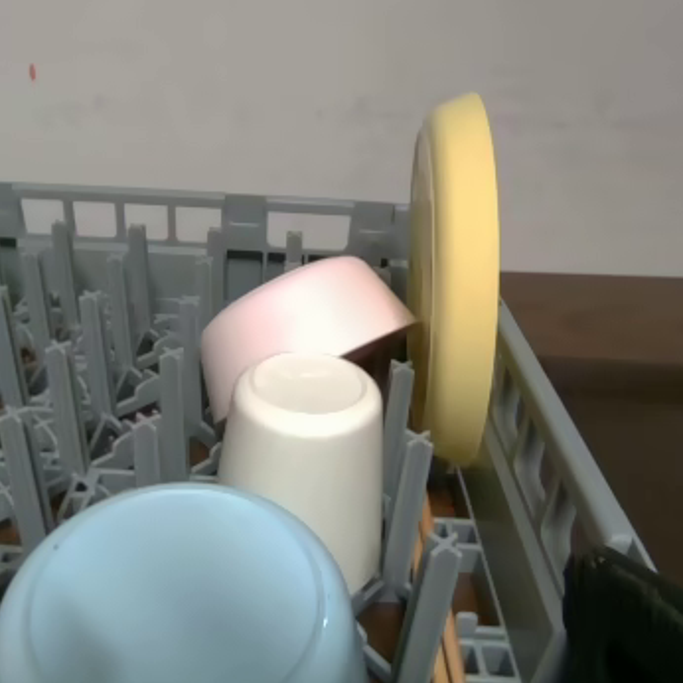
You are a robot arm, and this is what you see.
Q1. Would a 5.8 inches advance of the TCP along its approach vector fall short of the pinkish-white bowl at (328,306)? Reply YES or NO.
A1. YES.

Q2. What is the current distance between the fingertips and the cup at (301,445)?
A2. 5.3 inches.

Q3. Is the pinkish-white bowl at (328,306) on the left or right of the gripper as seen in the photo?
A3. Right.

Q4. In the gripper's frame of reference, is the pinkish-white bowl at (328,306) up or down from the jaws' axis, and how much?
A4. Down 1.5 inches.

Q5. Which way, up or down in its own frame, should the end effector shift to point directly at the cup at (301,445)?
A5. Down.

